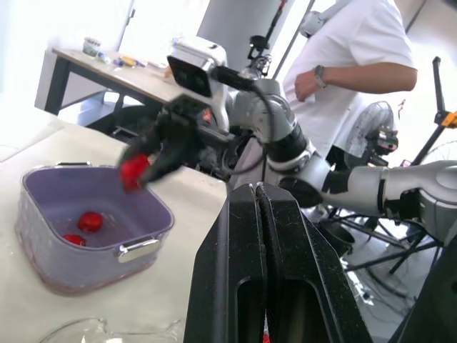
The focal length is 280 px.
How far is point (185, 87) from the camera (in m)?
0.278
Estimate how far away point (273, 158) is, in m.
0.397
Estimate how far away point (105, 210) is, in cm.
40.8
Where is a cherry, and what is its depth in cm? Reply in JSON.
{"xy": [91, 221], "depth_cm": 35.4}
